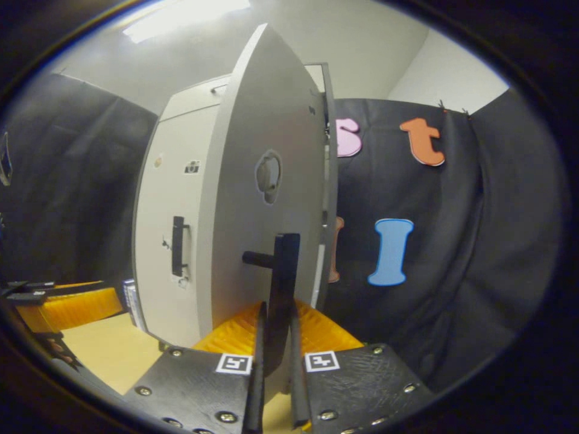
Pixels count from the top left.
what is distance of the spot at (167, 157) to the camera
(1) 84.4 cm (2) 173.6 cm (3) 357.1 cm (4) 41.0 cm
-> 4
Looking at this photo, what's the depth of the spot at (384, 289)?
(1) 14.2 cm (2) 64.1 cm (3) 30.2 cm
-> 2
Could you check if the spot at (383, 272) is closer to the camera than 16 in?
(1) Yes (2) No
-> 2
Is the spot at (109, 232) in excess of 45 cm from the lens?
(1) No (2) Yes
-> 2
